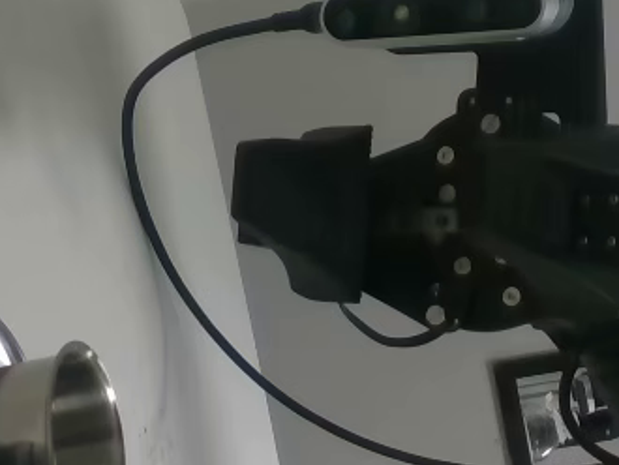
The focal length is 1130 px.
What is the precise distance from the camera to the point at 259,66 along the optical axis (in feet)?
2.924

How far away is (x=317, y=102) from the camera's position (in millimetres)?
893

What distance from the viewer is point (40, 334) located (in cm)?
42.0

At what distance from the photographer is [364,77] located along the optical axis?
0.891m

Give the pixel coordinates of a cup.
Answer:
(74,445)

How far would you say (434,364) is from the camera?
901 mm
